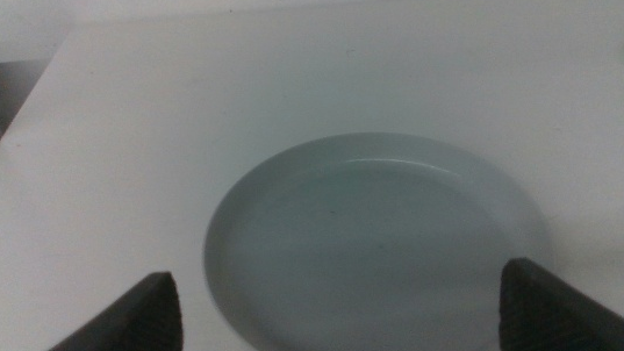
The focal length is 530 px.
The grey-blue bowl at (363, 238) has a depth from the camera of 0.312 m.
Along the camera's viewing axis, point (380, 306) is 0.273 m out.
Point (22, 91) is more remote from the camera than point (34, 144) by 0.225 m.
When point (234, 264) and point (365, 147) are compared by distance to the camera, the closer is point (234, 264).
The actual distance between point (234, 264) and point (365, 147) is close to 0.127 m.
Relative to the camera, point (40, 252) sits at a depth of 0.322 m.
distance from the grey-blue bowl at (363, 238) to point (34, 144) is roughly 0.274 m
